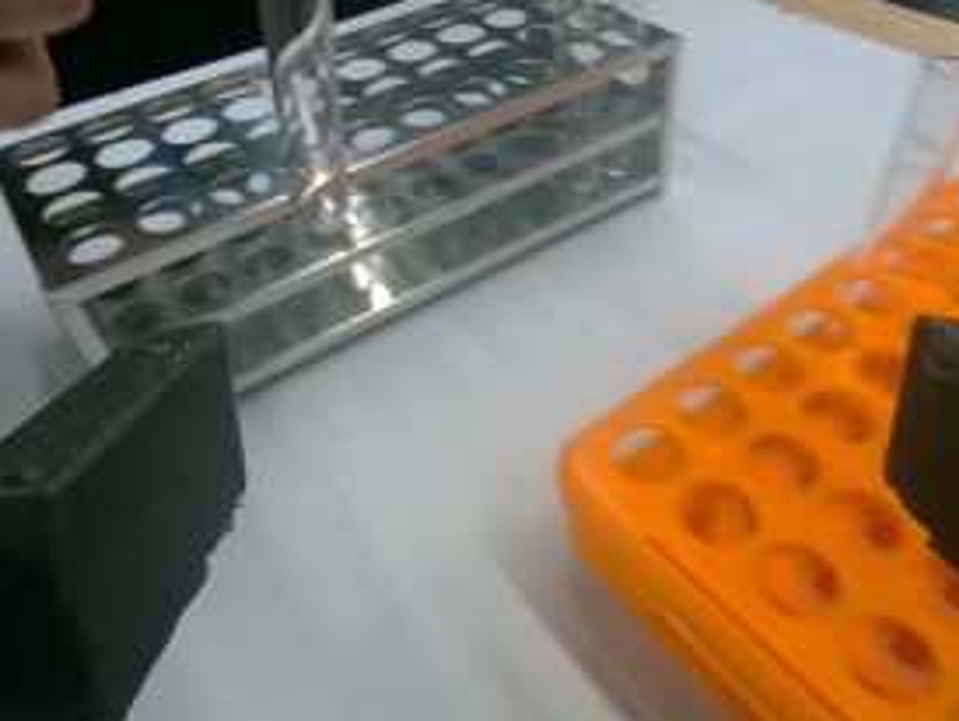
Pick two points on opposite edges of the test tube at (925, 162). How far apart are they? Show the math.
Physical span ~ 1.7 cm
Endpoints: (892, 151), (952, 171)
Apparent span = sqrt((952 - 892)**2 + (171 - 151)**2) = 63 px
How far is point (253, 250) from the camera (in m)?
0.268
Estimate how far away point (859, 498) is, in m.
0.176
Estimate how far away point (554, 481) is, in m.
0.242
